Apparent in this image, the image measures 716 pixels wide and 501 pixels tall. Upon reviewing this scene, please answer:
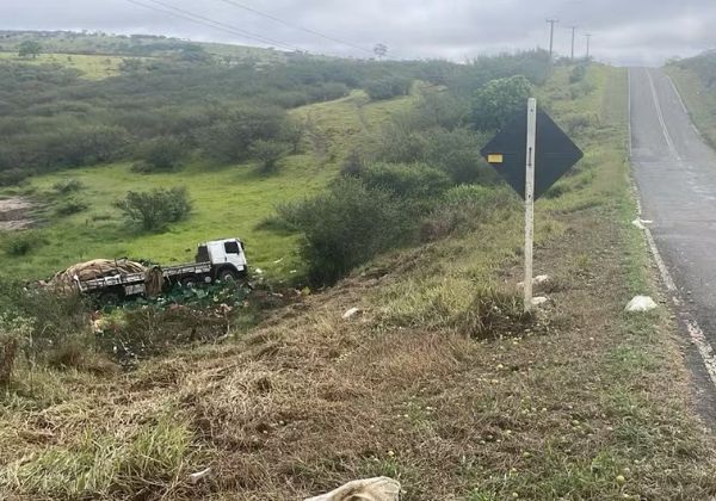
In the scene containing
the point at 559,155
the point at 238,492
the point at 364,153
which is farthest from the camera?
the point at 364,153

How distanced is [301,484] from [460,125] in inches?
1651

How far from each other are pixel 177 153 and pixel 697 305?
49.7 metres

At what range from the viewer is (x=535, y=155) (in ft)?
24.9

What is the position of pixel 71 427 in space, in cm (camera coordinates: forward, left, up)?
(544, 231, -143)

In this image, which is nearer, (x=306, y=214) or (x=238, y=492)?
(x=238, y=492)

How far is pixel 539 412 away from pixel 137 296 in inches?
705

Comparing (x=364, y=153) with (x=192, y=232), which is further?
(x=364, y=153)

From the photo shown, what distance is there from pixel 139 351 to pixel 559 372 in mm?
8966

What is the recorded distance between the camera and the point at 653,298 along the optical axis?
28.8 feet

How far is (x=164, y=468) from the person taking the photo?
4520 millimetres

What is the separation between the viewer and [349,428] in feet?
16.9

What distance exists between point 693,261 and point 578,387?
24.0ft

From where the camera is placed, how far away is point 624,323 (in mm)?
7477

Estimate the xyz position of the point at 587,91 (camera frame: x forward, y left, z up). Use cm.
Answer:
(6625, -2249, 1560)

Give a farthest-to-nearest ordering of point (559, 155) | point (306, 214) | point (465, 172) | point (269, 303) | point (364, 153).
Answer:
point (364, 153), point (465, 172), point (306, 214), point (269, 303), point (559, 155)

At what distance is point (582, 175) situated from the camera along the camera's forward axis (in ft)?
84.7

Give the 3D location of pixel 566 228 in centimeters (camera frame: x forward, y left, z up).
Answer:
(1514, -466, 49)

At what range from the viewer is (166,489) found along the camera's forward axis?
4352 millimetres

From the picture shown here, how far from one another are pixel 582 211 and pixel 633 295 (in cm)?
987

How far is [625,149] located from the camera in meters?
36.8

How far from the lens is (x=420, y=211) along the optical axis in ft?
82.2

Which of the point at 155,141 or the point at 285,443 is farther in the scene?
the point at 155,141
